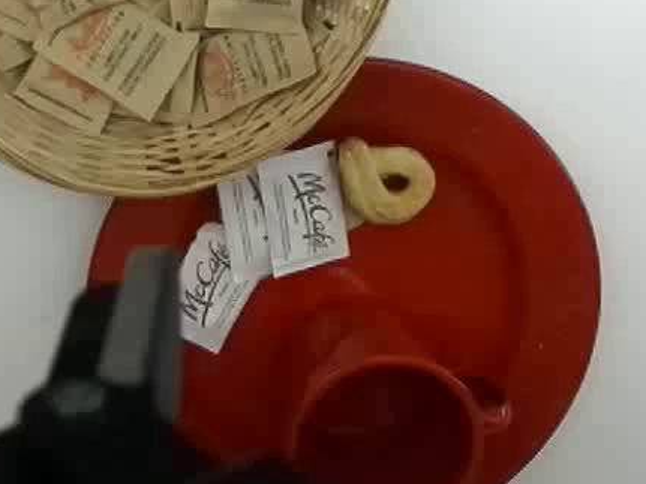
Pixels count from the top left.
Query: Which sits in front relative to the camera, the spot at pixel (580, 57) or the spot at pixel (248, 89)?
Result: The spot at pixel (248, 89).
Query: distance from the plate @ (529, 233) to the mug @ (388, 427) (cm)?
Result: About 11.6 cm.
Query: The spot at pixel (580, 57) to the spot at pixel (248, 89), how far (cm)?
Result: About 17.8 cm.
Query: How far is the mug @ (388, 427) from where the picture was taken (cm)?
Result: About 53.9 cm.
